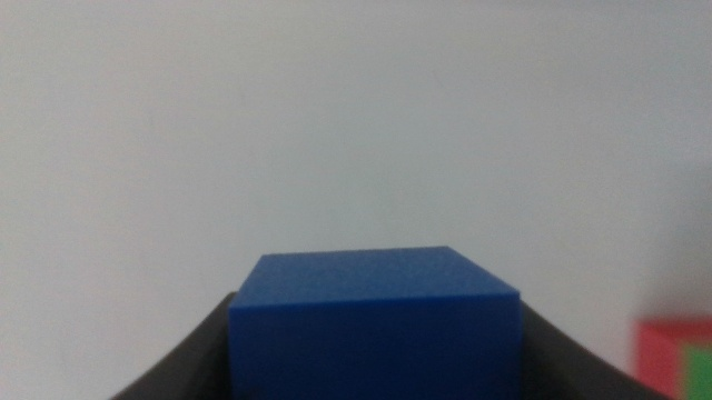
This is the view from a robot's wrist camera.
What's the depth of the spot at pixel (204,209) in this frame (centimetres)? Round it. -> around 30 centimetres
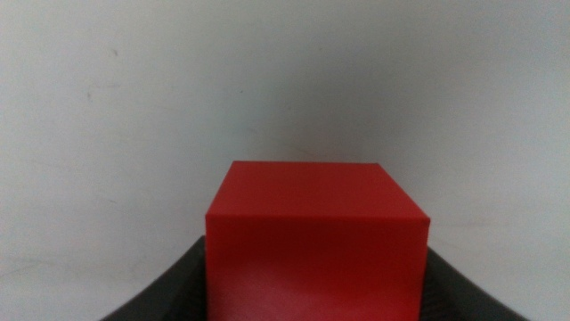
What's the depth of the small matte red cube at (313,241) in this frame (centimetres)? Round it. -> around 9 centimetres
